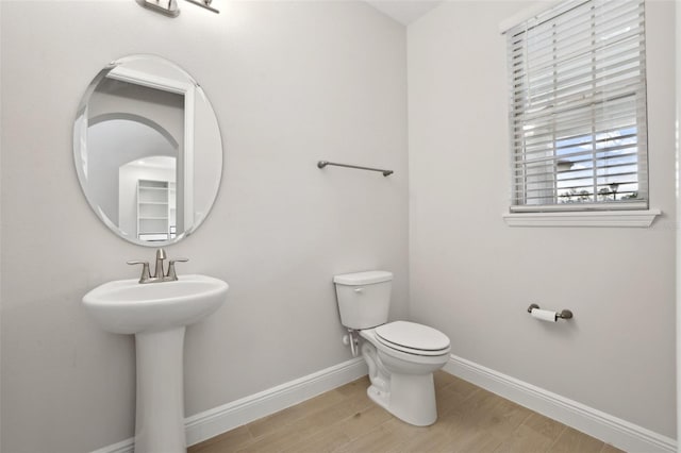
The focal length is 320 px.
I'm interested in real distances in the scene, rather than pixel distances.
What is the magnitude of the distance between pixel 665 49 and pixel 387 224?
1577 millimetres

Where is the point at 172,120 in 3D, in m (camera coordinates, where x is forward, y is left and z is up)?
(1.48, 0.78, 0.49)

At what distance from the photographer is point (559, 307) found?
5.37 ft

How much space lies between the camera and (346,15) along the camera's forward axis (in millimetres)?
2076

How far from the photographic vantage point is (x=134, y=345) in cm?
136

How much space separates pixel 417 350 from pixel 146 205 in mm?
1426

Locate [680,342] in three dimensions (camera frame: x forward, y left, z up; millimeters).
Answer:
(1117, -1196, -410)

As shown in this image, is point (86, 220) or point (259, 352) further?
point (259, 352)

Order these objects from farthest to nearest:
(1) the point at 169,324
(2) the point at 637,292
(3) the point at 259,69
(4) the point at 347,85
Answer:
(4) the point at 347,85
(3) the point at 259,69
(2) the point at 637,292
(1) the point at 169,324

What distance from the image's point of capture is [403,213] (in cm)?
239

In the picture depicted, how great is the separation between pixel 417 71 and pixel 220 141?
1576mm

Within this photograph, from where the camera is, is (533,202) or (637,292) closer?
(637,292)

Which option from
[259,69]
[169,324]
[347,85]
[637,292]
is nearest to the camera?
[169,324]

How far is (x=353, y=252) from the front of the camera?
2.10 m

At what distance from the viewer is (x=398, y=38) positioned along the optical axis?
2.38 m

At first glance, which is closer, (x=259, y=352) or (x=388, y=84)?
(x=259, y=352)

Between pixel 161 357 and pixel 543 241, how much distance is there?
1.88 metres

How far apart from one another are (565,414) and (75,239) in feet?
7.81

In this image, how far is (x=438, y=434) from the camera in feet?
5.10

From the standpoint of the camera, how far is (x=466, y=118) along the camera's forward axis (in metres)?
2.04

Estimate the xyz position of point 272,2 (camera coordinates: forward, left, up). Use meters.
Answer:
(1.75, 0.37, 1.23)

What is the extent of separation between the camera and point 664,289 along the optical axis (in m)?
1.33

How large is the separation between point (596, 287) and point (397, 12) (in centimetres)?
213
